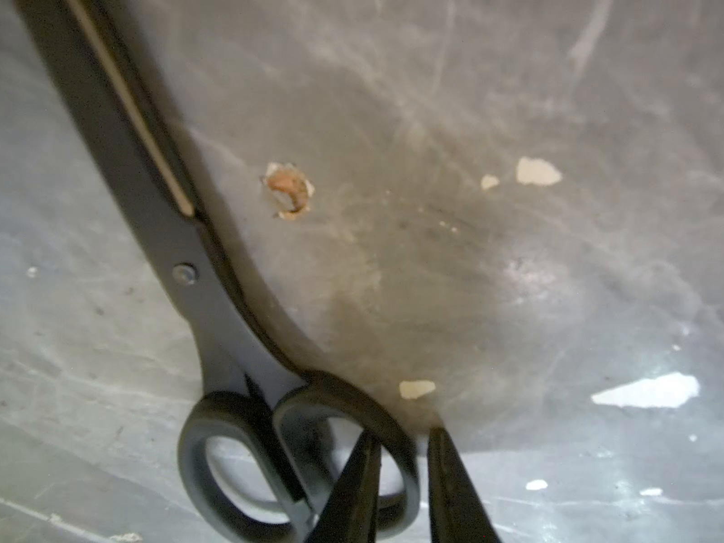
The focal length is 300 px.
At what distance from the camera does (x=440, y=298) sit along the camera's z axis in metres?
0.069

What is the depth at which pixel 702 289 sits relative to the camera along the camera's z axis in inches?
2.32

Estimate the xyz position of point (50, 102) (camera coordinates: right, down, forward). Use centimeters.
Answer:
(-5.7, -2.9, 6.4)

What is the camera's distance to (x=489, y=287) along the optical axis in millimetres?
66

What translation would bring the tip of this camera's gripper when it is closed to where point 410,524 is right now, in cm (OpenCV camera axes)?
(0.4, 2.8, 0.6)

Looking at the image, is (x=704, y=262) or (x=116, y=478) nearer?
(x=704, y=262)

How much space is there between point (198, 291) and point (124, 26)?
0.148 ft

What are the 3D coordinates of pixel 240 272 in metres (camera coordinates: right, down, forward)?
(-0.027, 0.000, 0.073)

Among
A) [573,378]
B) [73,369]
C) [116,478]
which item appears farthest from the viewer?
[116,478]

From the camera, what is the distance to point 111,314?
8.4cm

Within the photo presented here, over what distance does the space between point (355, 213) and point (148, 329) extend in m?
0.062

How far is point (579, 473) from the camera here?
8.8cm

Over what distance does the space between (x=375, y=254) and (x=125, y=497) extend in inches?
5.11

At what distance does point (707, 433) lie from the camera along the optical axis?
0.075 meters

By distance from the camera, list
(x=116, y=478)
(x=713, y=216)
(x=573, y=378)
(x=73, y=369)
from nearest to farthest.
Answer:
1. (x=713, y=216)
2. (x=573, y=378)
3. (x=73, y=369)
4. (x=116, y=478)

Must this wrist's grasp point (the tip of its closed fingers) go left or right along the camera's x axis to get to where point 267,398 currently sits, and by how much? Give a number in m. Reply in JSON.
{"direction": "left", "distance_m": 0.037}

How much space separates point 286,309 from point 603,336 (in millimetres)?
76

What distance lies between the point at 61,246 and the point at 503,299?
101mm

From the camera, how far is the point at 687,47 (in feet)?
0.143

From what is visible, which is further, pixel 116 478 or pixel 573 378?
pixel 116 478

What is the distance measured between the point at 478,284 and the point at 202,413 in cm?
8.0

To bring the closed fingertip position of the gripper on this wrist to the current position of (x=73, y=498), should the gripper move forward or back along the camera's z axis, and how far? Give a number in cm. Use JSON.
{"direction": "forward", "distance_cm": 3.0}

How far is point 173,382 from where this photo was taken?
92 millimetres

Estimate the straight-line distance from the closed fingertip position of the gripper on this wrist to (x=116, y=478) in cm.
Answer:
10.0

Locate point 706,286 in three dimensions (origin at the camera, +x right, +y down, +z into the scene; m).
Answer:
(0.076, 0.003, 0.058)

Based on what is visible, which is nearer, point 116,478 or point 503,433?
point 503,433

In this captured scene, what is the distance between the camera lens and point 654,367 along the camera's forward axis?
0.224 ft
